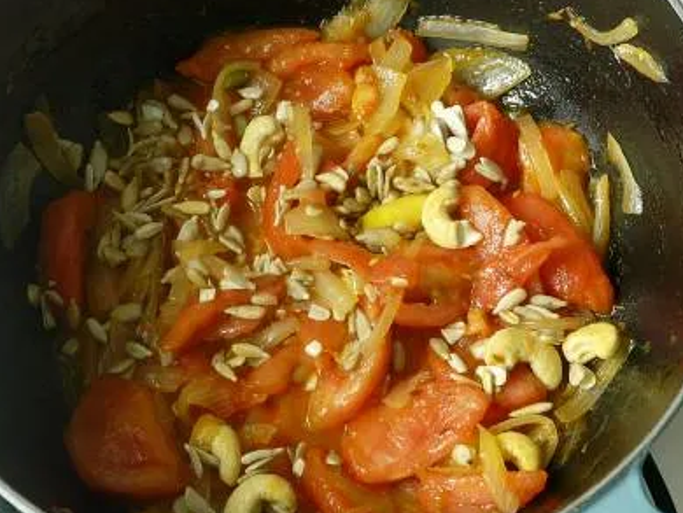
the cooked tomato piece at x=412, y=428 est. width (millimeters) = 30
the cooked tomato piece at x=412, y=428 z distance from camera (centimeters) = 58
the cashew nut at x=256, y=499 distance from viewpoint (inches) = 22
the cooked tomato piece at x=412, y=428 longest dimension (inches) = 2
